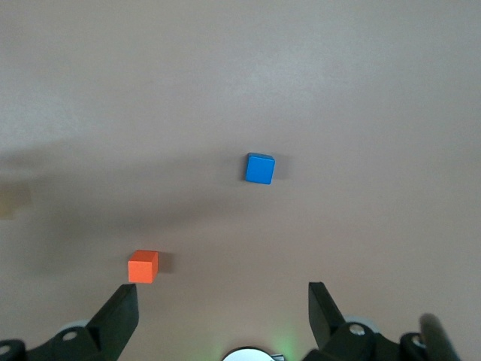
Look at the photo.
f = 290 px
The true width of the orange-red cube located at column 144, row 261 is 6 cm.
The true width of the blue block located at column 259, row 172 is 5 cm.
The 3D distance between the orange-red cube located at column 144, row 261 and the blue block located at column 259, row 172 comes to 30 cm.
